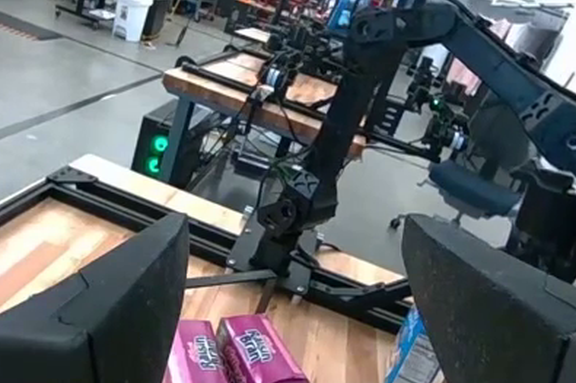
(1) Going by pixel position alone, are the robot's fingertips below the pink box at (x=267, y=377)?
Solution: No.
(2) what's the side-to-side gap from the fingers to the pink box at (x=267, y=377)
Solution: To line the gripper up with the pink box at (x=267, y=377), it needs to move 0.2 inches to the left.
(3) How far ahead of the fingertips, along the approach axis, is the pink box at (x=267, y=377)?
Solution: For the fingertips to be even with the pink box at (x=267, y=377), the arm must advance 6.2 inches.
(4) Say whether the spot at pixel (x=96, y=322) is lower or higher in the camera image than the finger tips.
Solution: In the camera image, the spot at pixel (x=96, y=322) appears lower than the finger tips.
